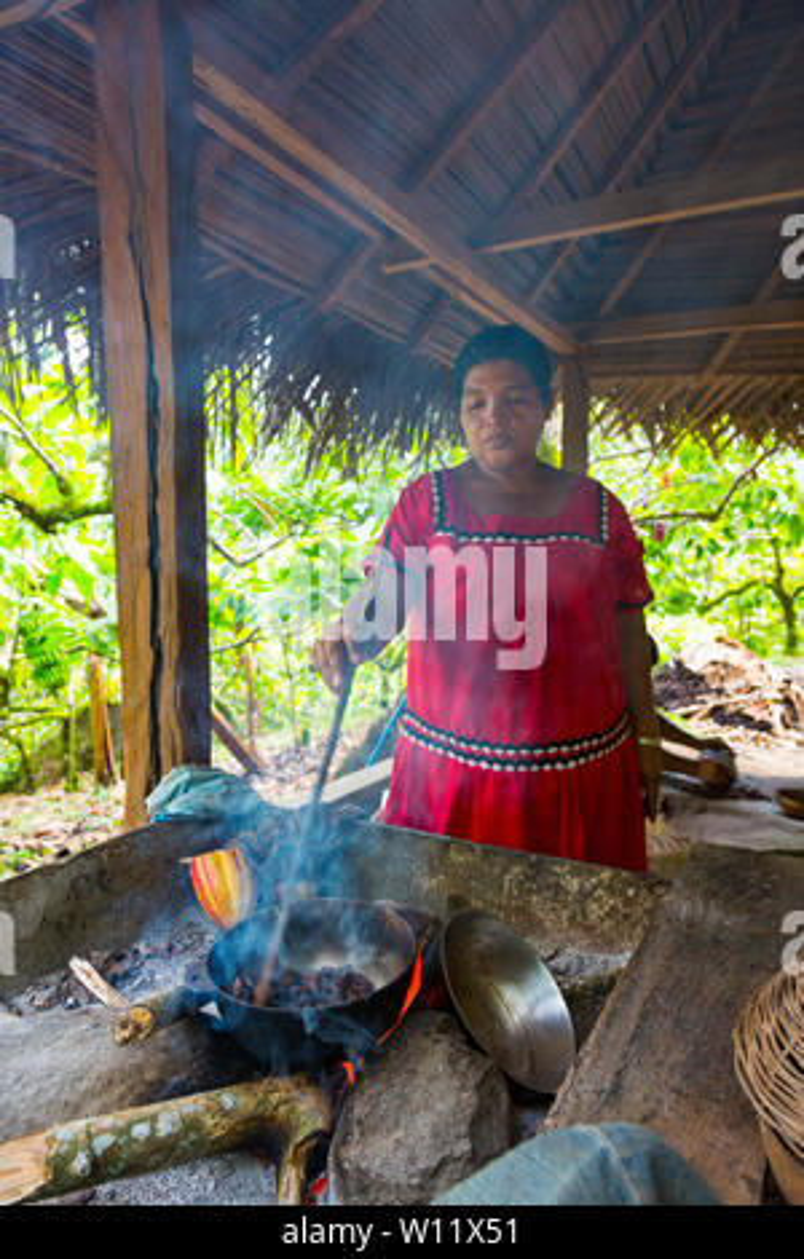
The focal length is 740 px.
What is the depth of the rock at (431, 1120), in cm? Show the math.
Endpoints: (422, 1010), (421, 1205)
True span ≈ 28.5 cm
Span in the image = sqrt((422 - 421)^2 + (1205 - 1010)^2) = 195 px
Distance from the camera = focal length * true span / span in the image = 740 * 28.5 / 195 = 108.2 cm
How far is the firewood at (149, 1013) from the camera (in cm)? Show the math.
Endpoints: (113, 1029), (184, 1004)
True span ≈ 12.8 cm
Span in the image = sqrt((184 - 113)^2 + (1029 - 1004)^2) = 75 px
Distance from the camera = focal length * true span / span in the image = 740 * 12.8 / 75 = 126.3 cm
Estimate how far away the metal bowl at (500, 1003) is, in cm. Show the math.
Endpoints: (453, 912), (559, 1089)
True span ≈ 37.7 cm
Span in the image = sqrt((559 - 453)^2 + (1089 - 912)^2) = 206 px
Distance from the camera = focal length * true span / span in the image = 740 * 37.7 / 206 = 135.4 cm
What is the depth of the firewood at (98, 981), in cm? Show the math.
Endpoints: (71, 959), (122, 1011)
True span ≈ 14.9 cm
Span in the image = sqrt((122 - 71)^2 + (1011 - 959)^2) = 73 px
Distance from the camera = focal length * true span / span in the image = 740 * 14.9 / 73 = 151.0 cm
